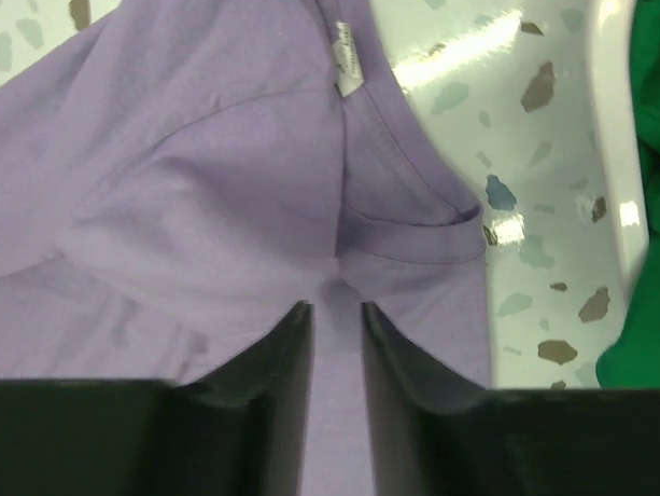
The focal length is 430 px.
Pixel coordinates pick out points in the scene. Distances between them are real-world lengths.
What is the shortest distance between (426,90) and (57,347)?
13.59 inches

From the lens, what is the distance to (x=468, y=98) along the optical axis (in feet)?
0.69

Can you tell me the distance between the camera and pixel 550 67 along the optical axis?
197 mm

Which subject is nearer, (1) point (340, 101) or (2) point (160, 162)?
(1) point (340, 101)

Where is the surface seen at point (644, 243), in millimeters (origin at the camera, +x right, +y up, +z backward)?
(99, 2, -130)

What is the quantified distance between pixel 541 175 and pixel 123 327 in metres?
0.30

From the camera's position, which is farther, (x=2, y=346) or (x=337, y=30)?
(x=2, y=346)

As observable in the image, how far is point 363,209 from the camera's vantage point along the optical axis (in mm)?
243

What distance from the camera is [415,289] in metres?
0.25

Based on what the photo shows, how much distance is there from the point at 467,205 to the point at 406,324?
82 millimetres

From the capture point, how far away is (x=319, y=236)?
0.782 ft

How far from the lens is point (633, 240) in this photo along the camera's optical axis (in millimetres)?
131

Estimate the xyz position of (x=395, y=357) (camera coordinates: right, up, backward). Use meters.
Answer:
(0.014, -0.024, -0.092)

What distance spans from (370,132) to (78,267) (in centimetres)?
23.8

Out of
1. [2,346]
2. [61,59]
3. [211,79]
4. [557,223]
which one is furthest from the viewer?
[2,346]

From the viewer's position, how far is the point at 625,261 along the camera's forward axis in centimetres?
13.4

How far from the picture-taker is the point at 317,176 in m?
0.24

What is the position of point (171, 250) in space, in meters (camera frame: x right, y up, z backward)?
(-0.088, -0.002, -0.238)

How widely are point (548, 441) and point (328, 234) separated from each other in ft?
0.69

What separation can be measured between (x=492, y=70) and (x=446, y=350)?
15.9 centimetres

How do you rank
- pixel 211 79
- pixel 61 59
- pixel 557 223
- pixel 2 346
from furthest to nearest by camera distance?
pixel 2 346 > pixel 61 59 > pixel 211 79 > pixel 557 223

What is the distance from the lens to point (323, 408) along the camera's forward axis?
29.8 centimetres

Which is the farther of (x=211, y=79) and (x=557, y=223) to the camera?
(x=211, y=79)
